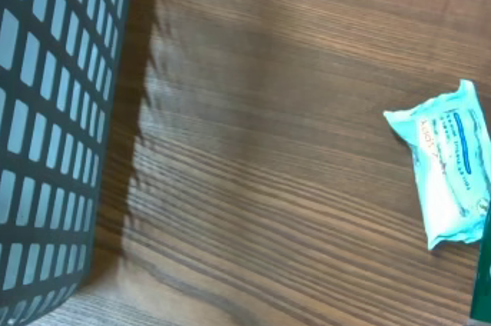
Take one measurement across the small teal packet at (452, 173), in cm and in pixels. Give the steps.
Real size ≈ 11.5 cm
Edge pixels: (429, 101), (475, 240)
Apparent size = sqrt((475 - 429)^2 + (240 - 101)^2) = 146 px
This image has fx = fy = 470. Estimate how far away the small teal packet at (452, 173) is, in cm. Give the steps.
Distance from the camera = focal length * real size / apparent size = 470 * 11.5 / 146 = 37.0 cm
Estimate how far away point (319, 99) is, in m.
0.42
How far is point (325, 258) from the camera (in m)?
0.39
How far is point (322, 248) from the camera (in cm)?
39.6
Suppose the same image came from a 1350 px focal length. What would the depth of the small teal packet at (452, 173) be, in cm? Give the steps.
Distance from the camera = focal length * real size / apparent size = 1350 * 11.5 / 146 = 106.3 cm
